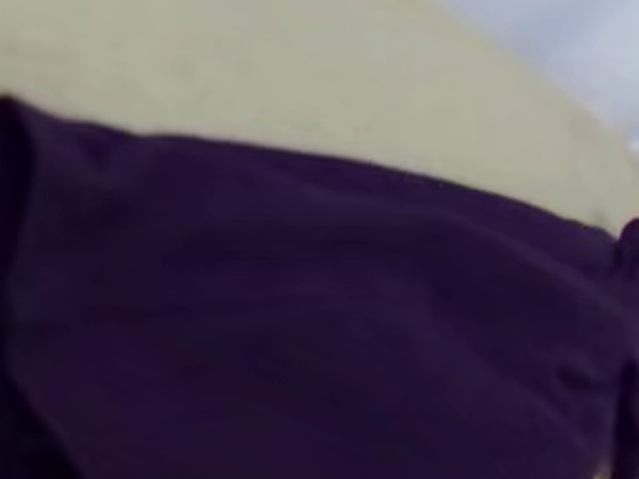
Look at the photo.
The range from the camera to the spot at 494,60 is 23 in.
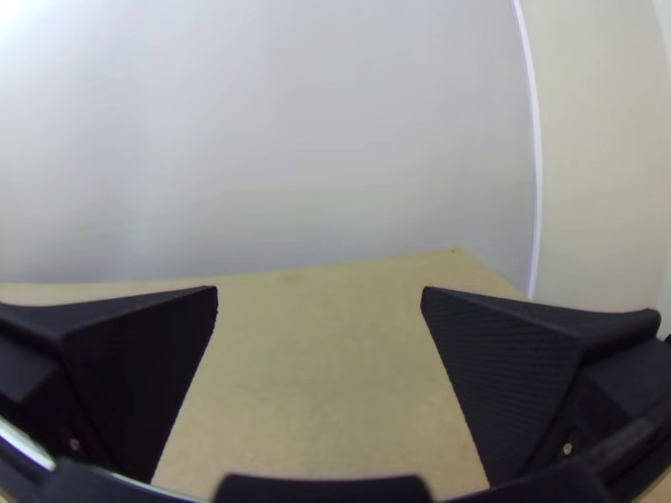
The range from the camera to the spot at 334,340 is 14 in.
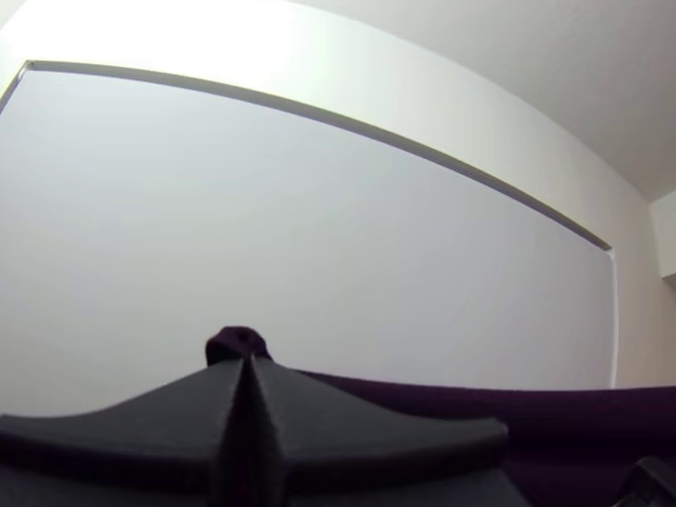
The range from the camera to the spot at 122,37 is 27 in.
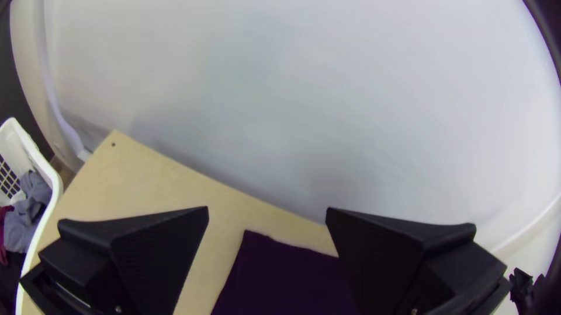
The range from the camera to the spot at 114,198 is 9 in.
